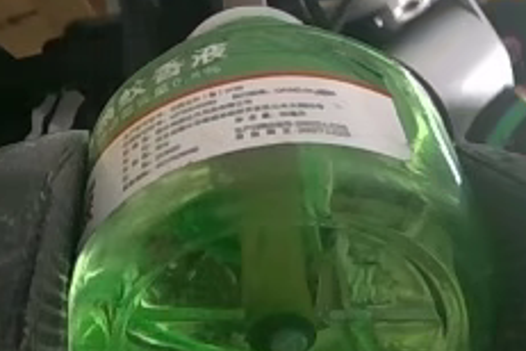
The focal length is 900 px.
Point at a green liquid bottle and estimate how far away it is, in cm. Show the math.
Position in the image: (278, 297)
Opposite edges: (90, 215), (482, 271)
Size in the image = sqrt((482 - 90)**2 + (271 - 215)**2) = 396 px
True size ~ 3.7 cm
Depth = focal length * true size / size in the image = 900 * 3.7 / 396 = 8.4 cm
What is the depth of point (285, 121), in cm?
8.3
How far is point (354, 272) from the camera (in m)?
0.085
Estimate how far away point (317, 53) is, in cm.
9.6
